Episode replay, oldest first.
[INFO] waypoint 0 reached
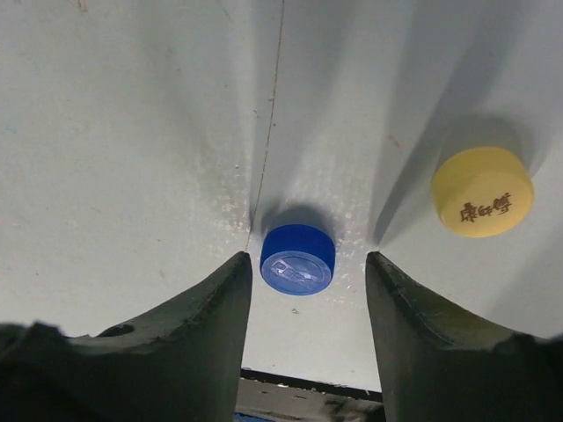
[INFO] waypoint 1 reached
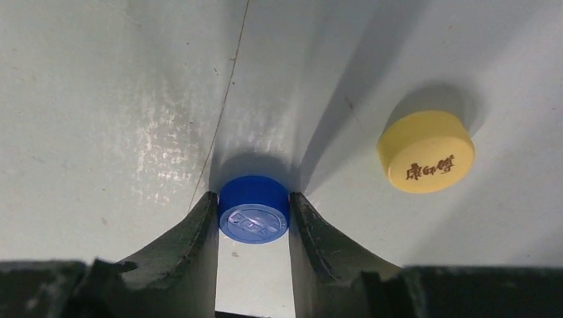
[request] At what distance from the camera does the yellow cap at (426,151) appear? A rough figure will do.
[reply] 0.12 m
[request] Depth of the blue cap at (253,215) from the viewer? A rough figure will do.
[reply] 0.14 m
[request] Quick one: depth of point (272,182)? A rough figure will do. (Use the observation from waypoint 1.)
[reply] 0.14 m
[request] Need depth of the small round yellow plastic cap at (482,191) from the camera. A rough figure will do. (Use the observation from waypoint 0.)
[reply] 0.11 m
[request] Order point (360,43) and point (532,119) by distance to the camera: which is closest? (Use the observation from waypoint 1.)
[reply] point (360,43)
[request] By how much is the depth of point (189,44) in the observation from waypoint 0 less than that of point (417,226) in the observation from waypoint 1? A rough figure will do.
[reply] 0.06 m
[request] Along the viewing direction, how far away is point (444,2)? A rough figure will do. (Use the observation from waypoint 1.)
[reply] 0.10 m
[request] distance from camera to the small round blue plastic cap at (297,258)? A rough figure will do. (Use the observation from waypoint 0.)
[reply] 0.14 m
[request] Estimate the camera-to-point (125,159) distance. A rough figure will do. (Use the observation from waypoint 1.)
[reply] 0.13 m
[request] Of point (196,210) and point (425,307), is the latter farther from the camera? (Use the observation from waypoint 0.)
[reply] no
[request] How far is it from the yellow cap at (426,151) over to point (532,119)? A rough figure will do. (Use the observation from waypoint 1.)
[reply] 0.04 m
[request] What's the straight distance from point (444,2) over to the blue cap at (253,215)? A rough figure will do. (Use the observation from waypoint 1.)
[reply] 0.09 m
